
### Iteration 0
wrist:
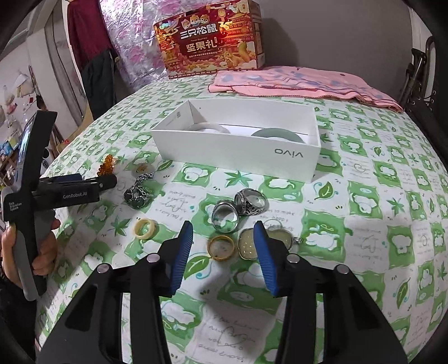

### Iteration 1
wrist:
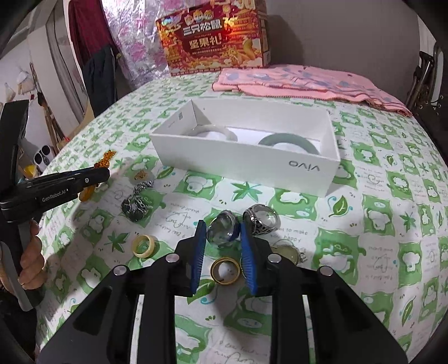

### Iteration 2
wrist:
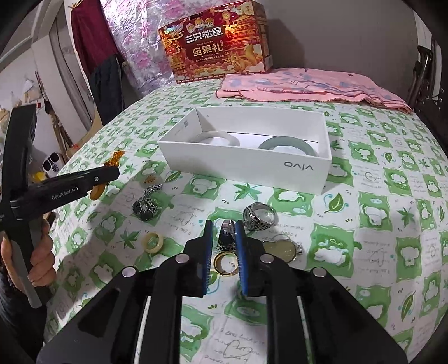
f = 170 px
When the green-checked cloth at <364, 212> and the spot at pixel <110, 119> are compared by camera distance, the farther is the spot at pixel <110, 119>.
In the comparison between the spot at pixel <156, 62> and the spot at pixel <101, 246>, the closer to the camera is the spot at pixel <101, 246>.
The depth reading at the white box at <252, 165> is 6.2 inches.
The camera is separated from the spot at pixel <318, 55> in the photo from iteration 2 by 18.3 inches.
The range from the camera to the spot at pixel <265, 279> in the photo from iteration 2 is 2.6 inches.
